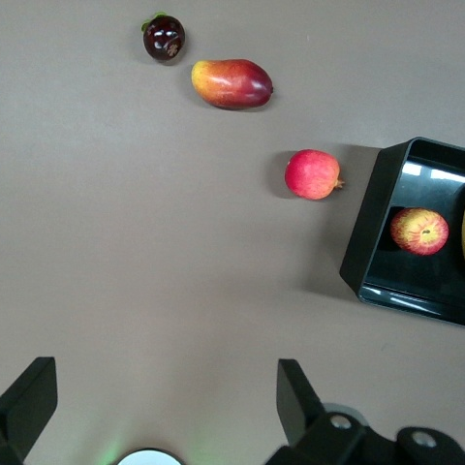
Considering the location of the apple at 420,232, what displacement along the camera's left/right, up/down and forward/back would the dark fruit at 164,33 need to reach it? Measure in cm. right by 38.1; down by 28.1; forward by 2.7
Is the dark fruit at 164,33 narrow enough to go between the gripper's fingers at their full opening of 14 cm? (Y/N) Y.
